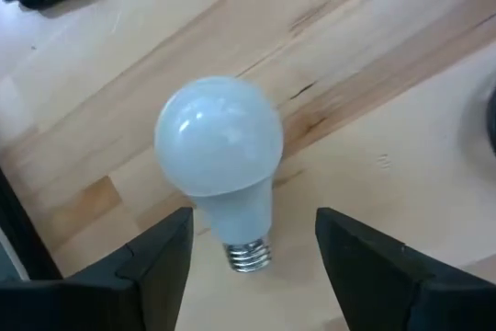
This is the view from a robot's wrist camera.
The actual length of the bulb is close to 2.8 inches.
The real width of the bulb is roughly 1.9 inches.
